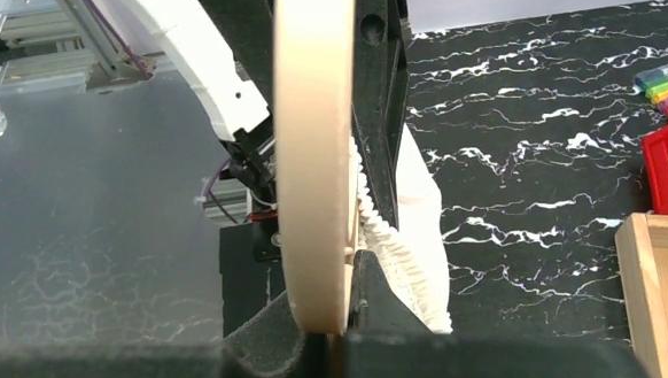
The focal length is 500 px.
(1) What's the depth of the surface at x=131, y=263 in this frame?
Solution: 0.642 metres
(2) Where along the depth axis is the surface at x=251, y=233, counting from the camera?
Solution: 0.637 metres
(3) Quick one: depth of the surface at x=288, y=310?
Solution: 0.096 metres
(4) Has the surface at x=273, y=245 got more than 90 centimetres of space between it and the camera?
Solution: No
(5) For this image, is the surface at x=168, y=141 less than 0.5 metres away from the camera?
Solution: No
